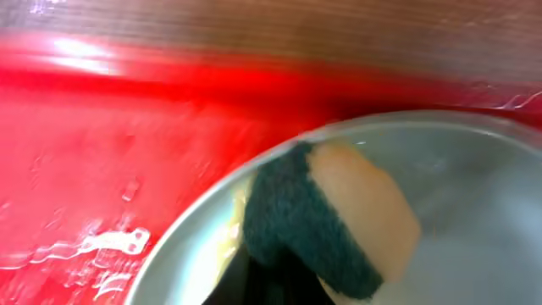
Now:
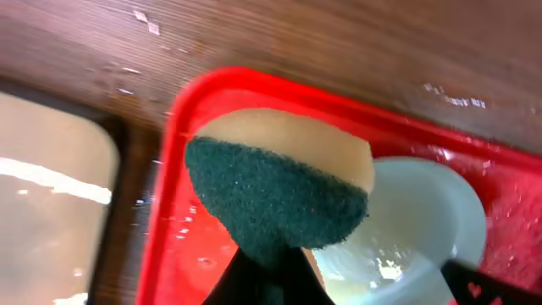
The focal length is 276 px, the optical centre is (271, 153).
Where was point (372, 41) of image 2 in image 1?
out of view
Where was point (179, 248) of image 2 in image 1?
out of view
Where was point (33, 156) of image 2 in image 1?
out of view
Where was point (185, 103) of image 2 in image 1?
out of view
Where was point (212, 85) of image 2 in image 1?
out of view
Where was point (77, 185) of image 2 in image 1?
out of view
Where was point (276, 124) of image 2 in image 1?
moved
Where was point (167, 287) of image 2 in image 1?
out of view
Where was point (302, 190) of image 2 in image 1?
moved
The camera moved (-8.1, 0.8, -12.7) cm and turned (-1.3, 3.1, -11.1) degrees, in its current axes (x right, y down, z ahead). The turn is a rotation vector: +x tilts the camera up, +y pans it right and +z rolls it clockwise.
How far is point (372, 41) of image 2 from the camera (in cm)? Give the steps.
In image 1: out of view, so can't triangulate
Depth by eye ≈ 20.1 cm
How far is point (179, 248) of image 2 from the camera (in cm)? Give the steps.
In image 1: out of view, so can't triangulate
Depth by eye ≈ 24.3 cm
